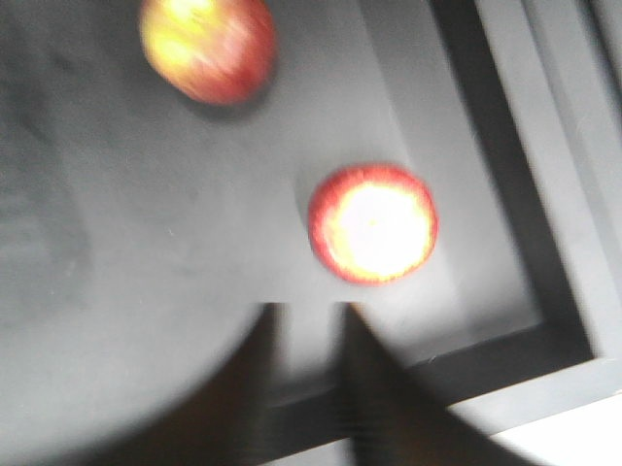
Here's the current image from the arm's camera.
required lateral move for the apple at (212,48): left
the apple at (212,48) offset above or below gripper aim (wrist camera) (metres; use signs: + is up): 0.063
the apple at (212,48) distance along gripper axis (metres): 0.184
